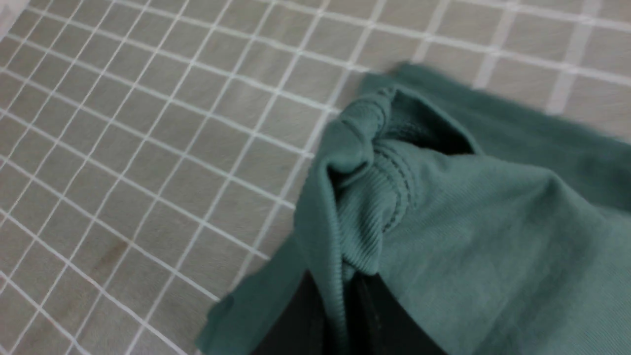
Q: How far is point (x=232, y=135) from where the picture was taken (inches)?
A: around 14.4 inches
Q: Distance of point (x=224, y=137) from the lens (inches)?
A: around 14.5 inches
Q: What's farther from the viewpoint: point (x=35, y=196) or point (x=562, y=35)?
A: point (x=35, y=196)
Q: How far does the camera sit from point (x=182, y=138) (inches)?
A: around 15.1 inches
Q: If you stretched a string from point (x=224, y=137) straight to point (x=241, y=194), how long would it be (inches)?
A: around 2.3 inches
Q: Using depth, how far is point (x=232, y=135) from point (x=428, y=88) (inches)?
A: around 6.3 inches
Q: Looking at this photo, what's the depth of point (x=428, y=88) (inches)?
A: around 12.0 inches
